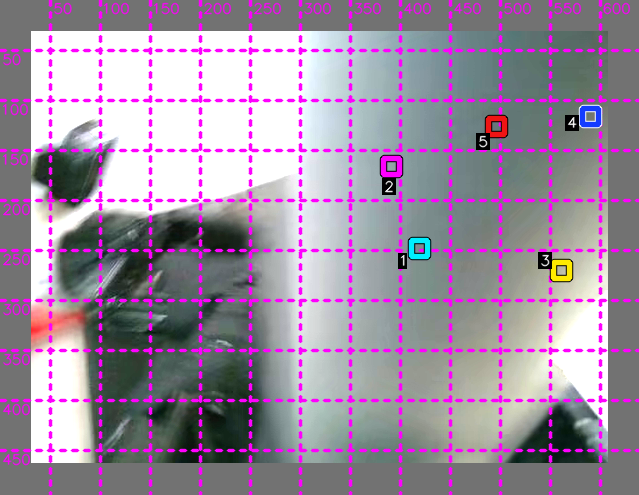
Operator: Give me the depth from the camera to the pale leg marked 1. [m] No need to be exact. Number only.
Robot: 0.05
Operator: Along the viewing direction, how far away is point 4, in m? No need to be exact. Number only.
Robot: 0.04
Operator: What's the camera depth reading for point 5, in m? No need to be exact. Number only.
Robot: 0.04
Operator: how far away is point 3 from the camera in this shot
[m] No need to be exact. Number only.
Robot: 0.04
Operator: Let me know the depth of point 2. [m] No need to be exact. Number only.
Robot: 0.04
